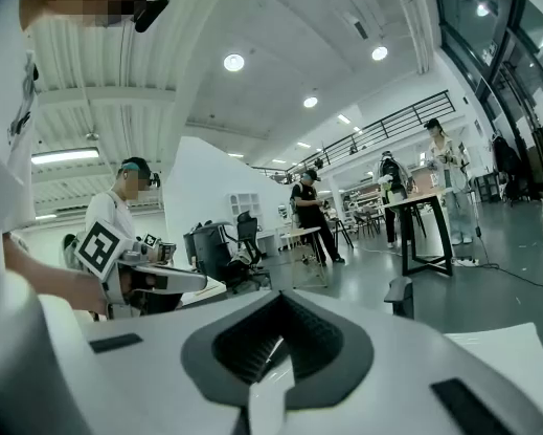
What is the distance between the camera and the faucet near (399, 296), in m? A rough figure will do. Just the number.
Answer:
0.2
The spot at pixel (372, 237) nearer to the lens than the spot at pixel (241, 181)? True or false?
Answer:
true
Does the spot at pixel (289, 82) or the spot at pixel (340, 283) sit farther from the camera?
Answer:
spot at pixel (289, 82)
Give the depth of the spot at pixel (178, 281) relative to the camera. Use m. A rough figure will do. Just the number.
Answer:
0.2
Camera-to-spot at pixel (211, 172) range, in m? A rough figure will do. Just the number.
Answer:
3.7
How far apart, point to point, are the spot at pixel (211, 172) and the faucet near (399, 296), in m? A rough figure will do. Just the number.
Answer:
4.1
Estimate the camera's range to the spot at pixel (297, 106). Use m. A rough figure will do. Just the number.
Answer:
5.7
